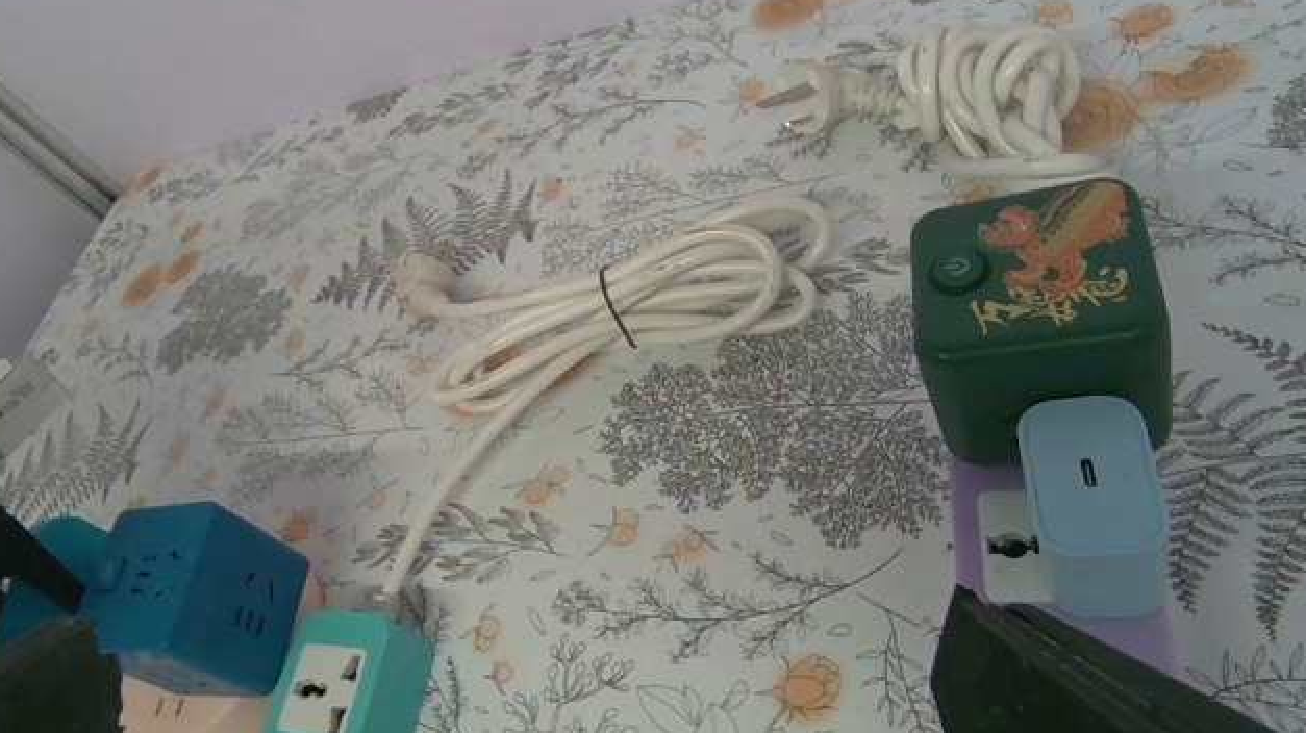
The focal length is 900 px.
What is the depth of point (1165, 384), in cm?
22.1
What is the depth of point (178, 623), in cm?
32.3
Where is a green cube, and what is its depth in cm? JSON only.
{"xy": [1040, 307], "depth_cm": 22.3}
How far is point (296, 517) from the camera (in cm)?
45.0
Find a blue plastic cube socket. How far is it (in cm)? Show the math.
Pixel: (1096, 494)
Edge pixels: (1076, 398), (1120, 616)
Span in the image = √((1120 − 1076)² + (616 − 398)²) = 222 px
Real span ≈ 5.7 cm
Distance = focal length × real span / span in the image = 900 × 5.7 / 222 = 23.1 cm
